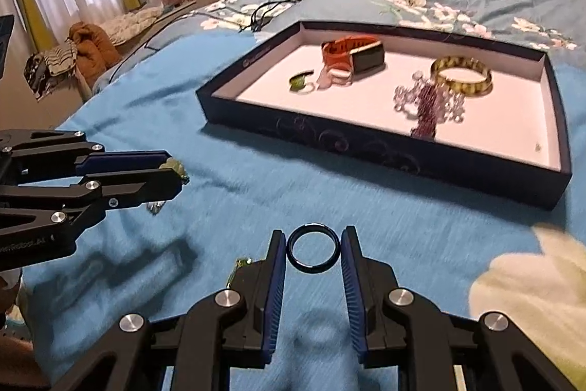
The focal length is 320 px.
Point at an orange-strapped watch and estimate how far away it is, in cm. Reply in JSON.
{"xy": [356, 55], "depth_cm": 29.1}
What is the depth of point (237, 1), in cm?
108.4
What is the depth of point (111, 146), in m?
0.289
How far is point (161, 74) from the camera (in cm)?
40.3
